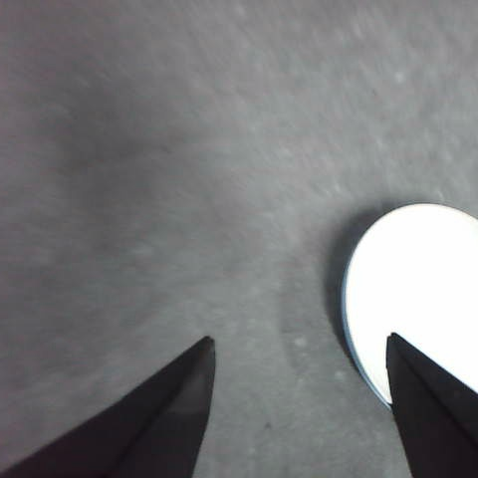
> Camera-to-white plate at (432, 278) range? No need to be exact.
The white plate sits about 0.43 m away.
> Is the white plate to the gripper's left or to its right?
I'd say right.
